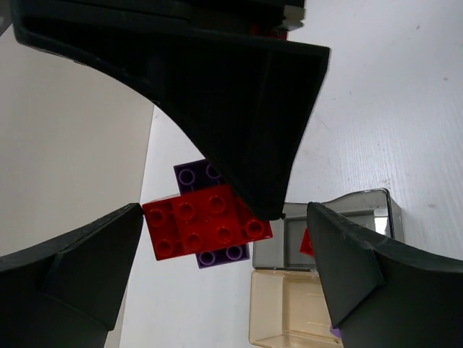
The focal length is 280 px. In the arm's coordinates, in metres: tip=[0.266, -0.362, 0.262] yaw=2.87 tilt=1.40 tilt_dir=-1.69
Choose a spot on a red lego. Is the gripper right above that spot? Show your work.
Red lego: at (207, 219)
Spot straight below the gripper: (222, 208)
Offset right in the picture: about -0.002 m
Offset up in the picture: about -0.007 m
Picture right, in the arm's axes = (cos(yaw), sin(yaw)) = (cos(2.87), sin(2.87)) = (-0.963, 0.268)
Picture up, in the arm's axes = (-sin(yaw), cos(yaw)) = (-0.268, -0.963)
Move = offset right * picture right + offset up * picture up = -0.002 * (-0.963, 0.268) + (-0.007) * (-0.268, -0.963) = (0.004, 0.006) m
New position = tip + move = (0.266, -0.362) + (0.004, 0.006) = (0.270, -0.356) m
Length of the move = sqrt(0.004^2 + 0.006^2) = 0.007 m
Lined up (within 0.02 m)? 0.007 < 0.02, so yes
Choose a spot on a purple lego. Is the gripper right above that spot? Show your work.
Purple lego: at (239, 253)
Spot straight below the gripper: (222, 208)
Offset right in the picture: about -0.007 m (measured parallel to the ground, though from here the point appears right of the landing spot)
Offset up in the picture: about -0.020 m
Picture right, in the arm's axes = (cos(yaw), sin(yaw)) = (cos(2.87), sin(2.87)) = (-0.963, 0.268)
Picture up, in the arm's axes = (-sin(yaw), cos(yaw)) = (-0.268, -0.963)
Move = offset right * picture right + offset up * picture up = -0.007 * (-0.963, 0.268) + (-0.020) * (-0.268, -0.963) = (0.012, 0.017) m
New position = tip + move = (0.266, -0.362) + (0.012, 0.017) = (0.278, -0.345) m
Length of the move = sqrt(0.012^2 + 0.017^2) = 0.021 m
Lined up (within 0.02 m)? 0.021 >= 0.02, so no
